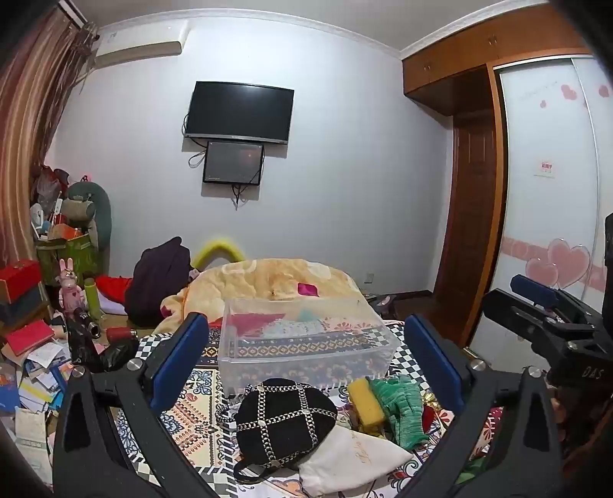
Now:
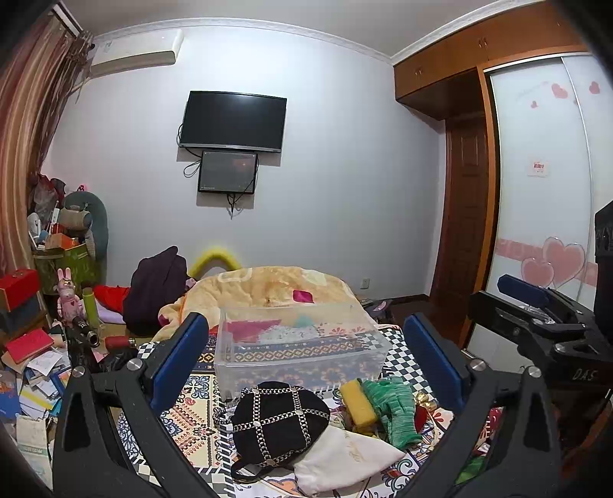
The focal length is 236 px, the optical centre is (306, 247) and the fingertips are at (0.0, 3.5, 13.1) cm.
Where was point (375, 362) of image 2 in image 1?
[382, 359]
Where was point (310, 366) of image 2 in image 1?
[316, 362]
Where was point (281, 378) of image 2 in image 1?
[285, 374]
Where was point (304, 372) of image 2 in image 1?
[308, 368]
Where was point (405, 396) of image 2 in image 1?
[413, 395]
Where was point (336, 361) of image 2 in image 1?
[342, 358]
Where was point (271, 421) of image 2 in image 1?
[277, 420]
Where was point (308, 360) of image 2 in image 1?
[314, 356]
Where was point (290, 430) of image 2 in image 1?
[296, 430]
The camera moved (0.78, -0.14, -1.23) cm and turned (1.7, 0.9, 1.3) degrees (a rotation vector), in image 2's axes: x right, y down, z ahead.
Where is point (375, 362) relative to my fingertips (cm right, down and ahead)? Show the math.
Same point in image 1: (382, 359)
Lens distortion: too large to triangulate
Depth ≈ 32.1 cm
Right of the camera ≈ 10.5 cm
Down from the camera ≈ 17.6 cm
From the fingertips = (right, down, depth) - fingertips = (10.5, 17.6, 32.1) - (0.0, 3.5, 13.1) = (10.5, 14.1, 19.0) cm
If I closed now, would that point be between the fingertips? no
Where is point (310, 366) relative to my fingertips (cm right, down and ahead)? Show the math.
Same point in image 1: (316, 362)
Lens distortion: small
Corrected for the turn = (316, 362) rotated by (-1.7, -0.9, -1.3) degrees = (315, 370)
Disparity in x = 315 - 310 = 5 px, too small to triangulate
Depth ≈ 28.9 cm
Right of the camera ≈ 0.5 cm
Down from the camera ≈ 16.0 cm
From the fingertips = (right, down, depth) - fingertips = (0.5, 16.0, 28.9) - (0.0, 3.5, 13.1) = (0.5, 12.5, 15.8) cm
If I closed now, would that point be between the fingertips? no
